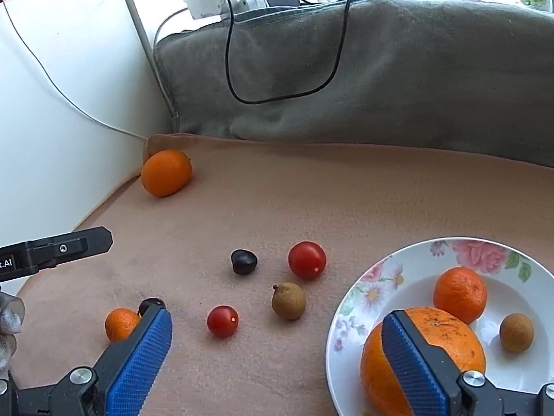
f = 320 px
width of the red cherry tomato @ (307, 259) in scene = 3.1 cm
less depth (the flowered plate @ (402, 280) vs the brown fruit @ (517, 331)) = The brown fruit
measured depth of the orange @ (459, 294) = 18.0 cm
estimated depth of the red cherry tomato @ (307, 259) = 26.1 cm
